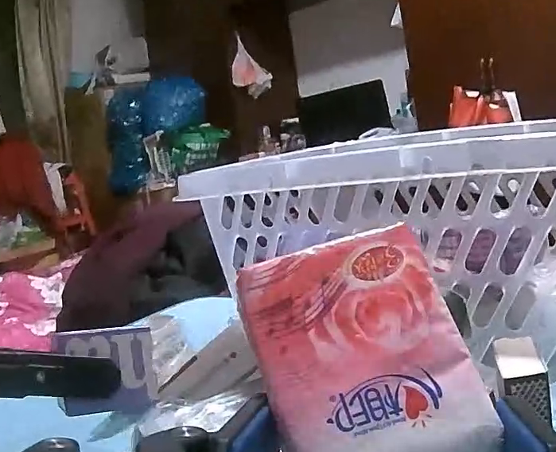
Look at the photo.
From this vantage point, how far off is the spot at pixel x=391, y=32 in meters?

about 3.11m

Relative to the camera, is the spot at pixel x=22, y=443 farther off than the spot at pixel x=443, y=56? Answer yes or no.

no

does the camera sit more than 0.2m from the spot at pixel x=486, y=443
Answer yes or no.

no

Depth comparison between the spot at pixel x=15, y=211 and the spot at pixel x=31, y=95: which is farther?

the spot at pixel x=31, y=95

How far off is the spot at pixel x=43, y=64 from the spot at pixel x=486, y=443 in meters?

about 4.11m

